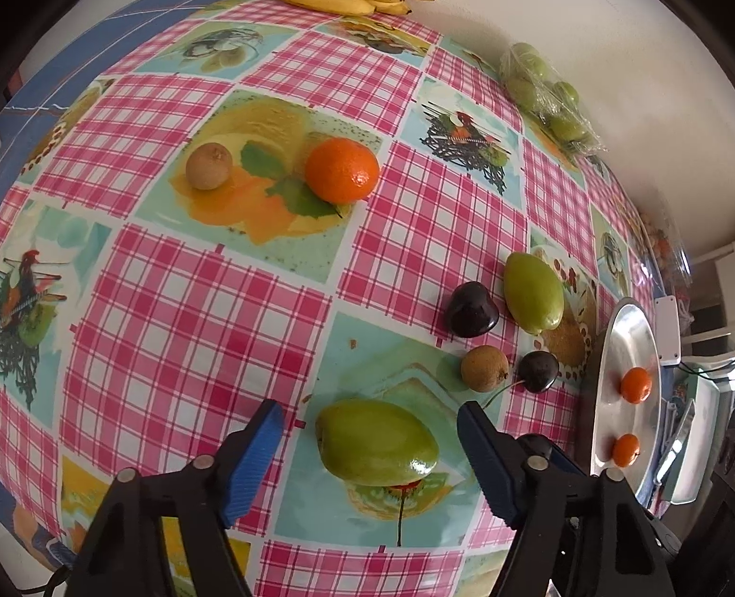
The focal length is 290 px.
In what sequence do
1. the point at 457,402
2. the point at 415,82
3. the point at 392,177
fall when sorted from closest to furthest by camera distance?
the point at 457,402, the point at 392,177, the point at 415,82

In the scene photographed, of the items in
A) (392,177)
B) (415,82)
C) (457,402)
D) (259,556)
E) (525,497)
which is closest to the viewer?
(525,497)

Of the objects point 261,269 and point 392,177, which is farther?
point 392,177

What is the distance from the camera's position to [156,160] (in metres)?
0.122

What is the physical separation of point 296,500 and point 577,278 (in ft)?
0.893

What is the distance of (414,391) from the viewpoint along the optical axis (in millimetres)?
138

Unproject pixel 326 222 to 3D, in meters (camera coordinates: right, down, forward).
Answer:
(-0.021, -0.039, 0.146)

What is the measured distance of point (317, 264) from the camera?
0.455 ft

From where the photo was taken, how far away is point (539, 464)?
2.57 inches

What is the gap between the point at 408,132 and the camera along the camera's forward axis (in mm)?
185

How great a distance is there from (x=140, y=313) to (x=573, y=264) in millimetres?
317

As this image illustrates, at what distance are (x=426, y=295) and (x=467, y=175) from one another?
10.6cm

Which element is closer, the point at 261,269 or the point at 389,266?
the point at 261,269

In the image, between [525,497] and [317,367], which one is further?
[317,367]

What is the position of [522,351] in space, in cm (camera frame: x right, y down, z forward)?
(10.3, 3.4, 17.1)

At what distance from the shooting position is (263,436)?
0.088 m

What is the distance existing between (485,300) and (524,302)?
33 mm

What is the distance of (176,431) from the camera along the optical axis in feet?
0.317

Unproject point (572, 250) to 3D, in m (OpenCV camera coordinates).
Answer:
(0.192, -0.050, 0.223)

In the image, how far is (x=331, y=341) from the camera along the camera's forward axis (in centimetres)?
13.1

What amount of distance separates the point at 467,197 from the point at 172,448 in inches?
8.84

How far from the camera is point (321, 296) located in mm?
136

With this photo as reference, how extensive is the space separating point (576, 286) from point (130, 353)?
12.46 inches
